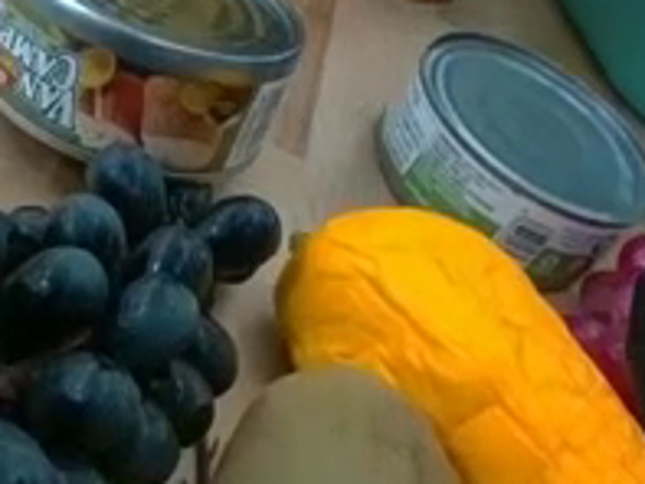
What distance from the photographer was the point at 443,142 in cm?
31.8

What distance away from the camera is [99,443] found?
0.180 meters

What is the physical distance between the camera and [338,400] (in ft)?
0.681

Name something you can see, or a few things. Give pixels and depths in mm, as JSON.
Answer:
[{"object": "orange-yellow fruit", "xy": [515, 426], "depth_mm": 222}]

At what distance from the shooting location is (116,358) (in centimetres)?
19.5

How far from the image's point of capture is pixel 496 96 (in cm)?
34.1

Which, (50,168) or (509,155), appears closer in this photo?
(50,168)

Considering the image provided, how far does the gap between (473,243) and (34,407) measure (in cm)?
11.4

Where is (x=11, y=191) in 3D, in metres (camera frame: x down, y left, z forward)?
(-0.012, 0.076, 0.252)

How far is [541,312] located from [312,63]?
0.503ft

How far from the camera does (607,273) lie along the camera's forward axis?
31.5 centimetres

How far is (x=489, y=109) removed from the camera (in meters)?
0.334

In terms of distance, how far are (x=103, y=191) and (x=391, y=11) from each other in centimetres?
22.3

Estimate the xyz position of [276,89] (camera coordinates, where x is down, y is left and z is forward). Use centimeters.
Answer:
(-3.9, 1.2, 26.8)

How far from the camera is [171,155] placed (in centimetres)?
25.3

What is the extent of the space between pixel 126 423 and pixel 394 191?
0.164m
